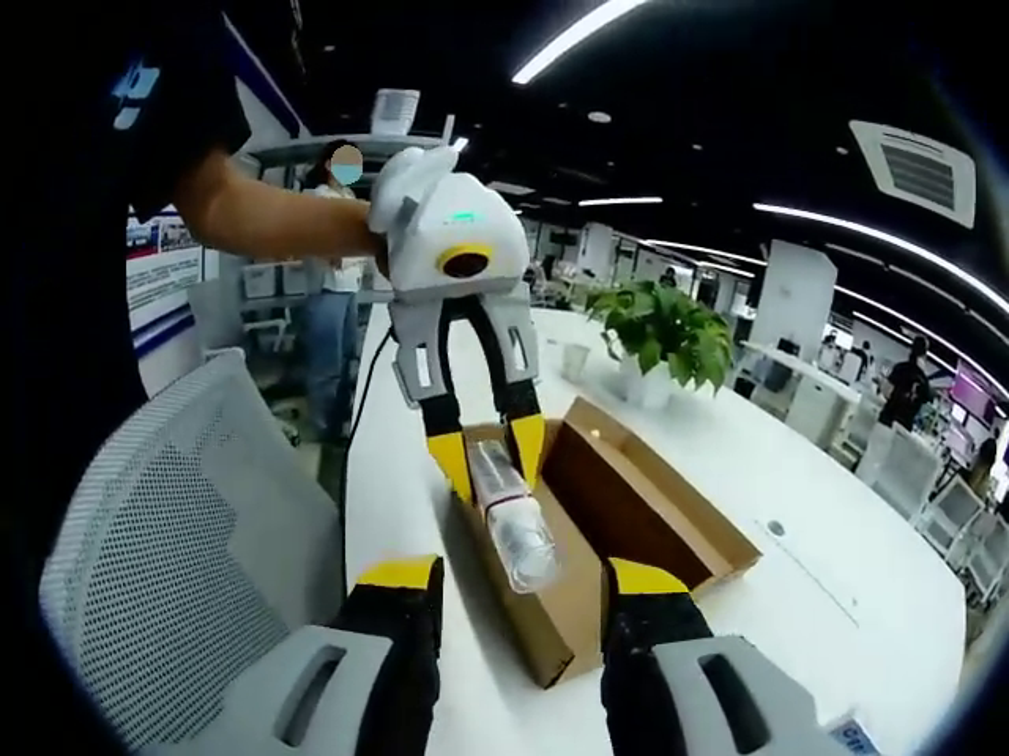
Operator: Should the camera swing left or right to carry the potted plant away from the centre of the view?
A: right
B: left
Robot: B
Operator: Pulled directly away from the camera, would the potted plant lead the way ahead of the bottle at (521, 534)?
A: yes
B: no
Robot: A
